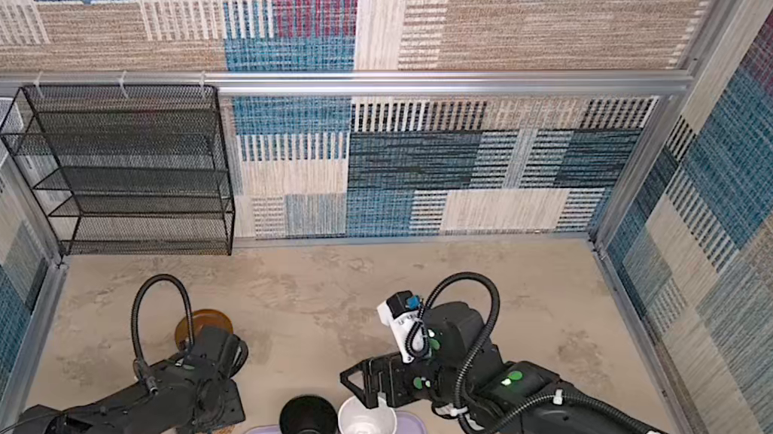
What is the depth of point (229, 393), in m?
0.878
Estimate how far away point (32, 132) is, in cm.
94.0
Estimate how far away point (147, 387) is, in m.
0.609
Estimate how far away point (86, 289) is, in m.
1.143
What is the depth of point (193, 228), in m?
1.228
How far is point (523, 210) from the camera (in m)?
1.221
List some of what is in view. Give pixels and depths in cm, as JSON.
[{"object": "black mug", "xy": [307, 423], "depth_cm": 89.3}, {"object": "black wire mesh shelf", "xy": [114, 169], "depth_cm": 112.1}]
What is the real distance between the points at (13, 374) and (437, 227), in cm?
91.4
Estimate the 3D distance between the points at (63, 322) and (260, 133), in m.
0.525
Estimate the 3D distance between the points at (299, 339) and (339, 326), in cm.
8.1
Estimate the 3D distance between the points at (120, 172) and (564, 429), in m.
0.919
